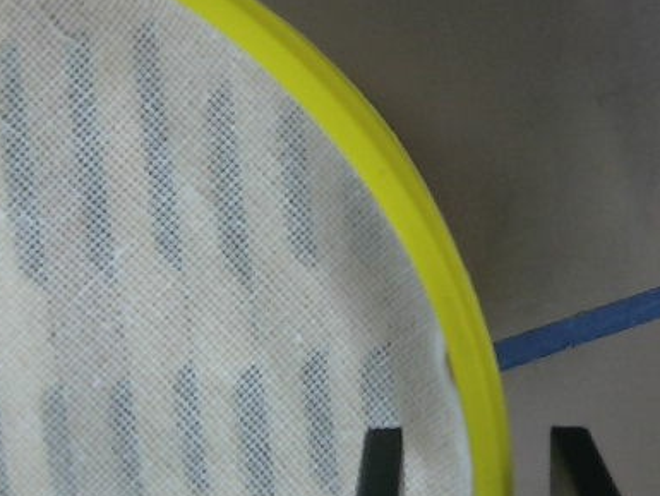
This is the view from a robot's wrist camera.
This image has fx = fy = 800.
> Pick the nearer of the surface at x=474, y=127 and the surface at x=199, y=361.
The surface at x=199, y=361.
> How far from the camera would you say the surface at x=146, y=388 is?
Around 17.4 centimeters.
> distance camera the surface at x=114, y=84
Around 16.1 centimeters.
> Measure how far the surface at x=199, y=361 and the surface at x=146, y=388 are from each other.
Around 1.3 centimeters.
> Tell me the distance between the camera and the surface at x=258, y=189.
Around 16.3 centimeters.
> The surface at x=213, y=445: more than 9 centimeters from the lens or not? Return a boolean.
True
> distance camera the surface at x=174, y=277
Around 16.9 centimeters.
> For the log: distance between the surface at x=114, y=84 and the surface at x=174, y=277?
Around 4.0 centimeters.
